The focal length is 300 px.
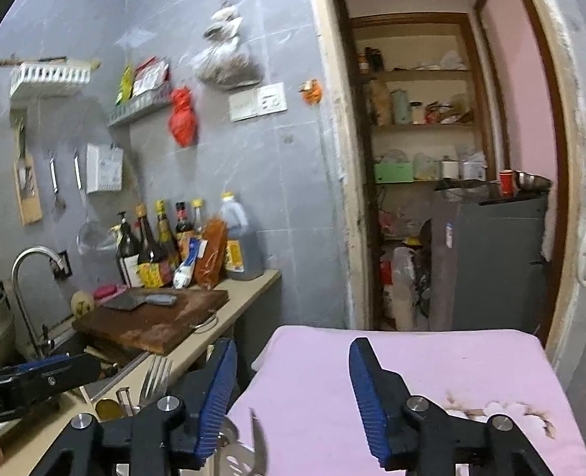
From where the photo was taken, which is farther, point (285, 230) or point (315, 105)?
point (285, 230)

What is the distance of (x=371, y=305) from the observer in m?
0.931

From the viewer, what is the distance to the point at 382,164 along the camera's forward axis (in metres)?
1.846

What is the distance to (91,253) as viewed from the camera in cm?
82.1

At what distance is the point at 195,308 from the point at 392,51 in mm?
2096

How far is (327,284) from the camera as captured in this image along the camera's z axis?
35.03 inches

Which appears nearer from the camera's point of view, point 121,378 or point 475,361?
point 475,361

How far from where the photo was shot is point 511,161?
56.22 inches

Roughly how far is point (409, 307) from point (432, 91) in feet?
4.873

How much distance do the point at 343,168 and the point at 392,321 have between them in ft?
4.176

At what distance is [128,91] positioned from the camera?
0.829 meters

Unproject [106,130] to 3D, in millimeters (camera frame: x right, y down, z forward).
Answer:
(-659, -404, 883)

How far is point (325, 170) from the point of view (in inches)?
31.85

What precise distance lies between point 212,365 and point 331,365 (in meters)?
0.390

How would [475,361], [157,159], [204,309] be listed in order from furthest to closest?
[157,159] > [204,309] > [475,361]

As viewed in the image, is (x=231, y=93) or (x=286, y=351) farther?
(x=231, y=93)

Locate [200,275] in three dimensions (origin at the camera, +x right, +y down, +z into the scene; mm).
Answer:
(-266, 105, 834)

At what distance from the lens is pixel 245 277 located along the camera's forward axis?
853mm

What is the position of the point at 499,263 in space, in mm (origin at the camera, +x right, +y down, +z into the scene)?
(836, 82, 1012)

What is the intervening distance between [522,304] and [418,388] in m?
1.048

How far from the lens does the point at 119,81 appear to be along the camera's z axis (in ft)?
2.981

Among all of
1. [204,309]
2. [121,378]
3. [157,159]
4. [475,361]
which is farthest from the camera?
[157,159]

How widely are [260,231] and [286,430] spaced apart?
647 mm
